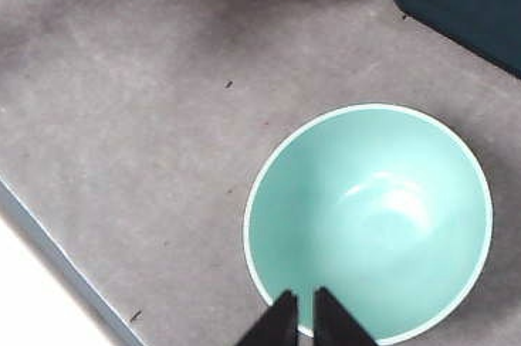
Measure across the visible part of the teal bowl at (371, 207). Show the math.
Real span ~ 11.8 cm
Opposite edges: (247, 206), (490, 238)
Span in pixels = sqrt((490 - 247)**2 + (238 - 206)**2) = 245 px
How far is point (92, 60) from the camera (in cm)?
47.2
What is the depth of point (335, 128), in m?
0.336
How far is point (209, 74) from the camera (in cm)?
43.5
